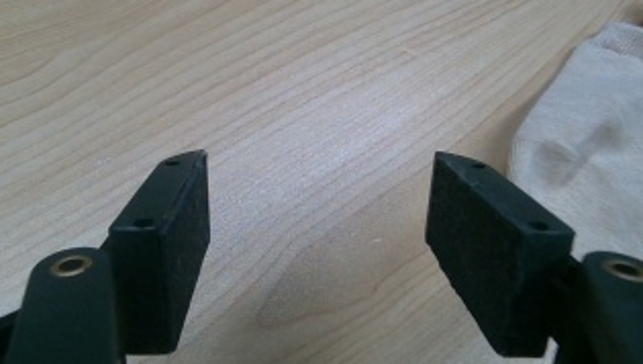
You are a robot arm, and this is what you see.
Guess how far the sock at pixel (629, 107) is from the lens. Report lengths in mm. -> Looks like 179 mm.
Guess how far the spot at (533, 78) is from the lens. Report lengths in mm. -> Looks like 185 mm.
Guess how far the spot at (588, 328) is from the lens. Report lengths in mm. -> Looks like 64 mm.
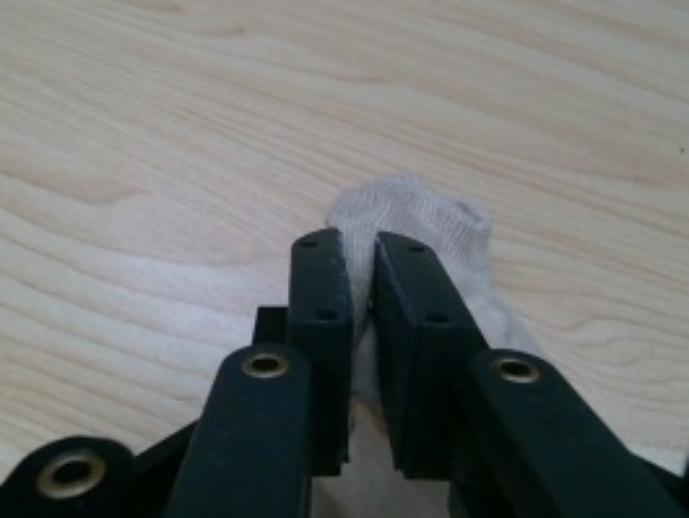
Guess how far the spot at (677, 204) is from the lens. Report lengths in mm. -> Looks like 210 mm.
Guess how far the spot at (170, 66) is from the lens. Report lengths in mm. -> Looks like 222 mm.
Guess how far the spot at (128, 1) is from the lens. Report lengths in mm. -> Looks like 245 mm.
